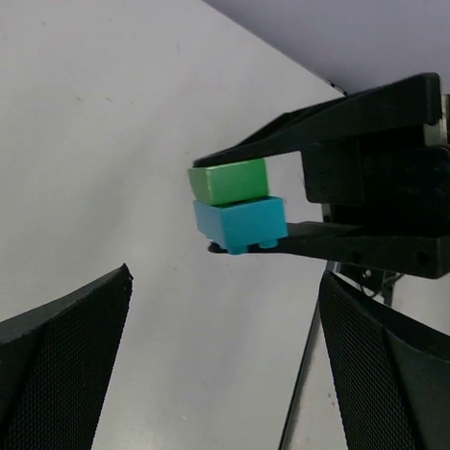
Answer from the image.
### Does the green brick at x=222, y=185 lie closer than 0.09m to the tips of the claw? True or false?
true

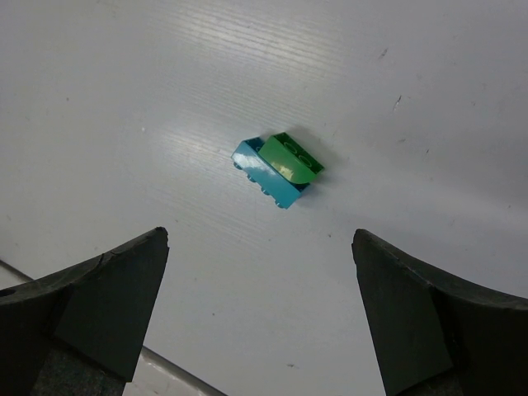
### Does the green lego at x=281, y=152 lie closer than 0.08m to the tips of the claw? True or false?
false

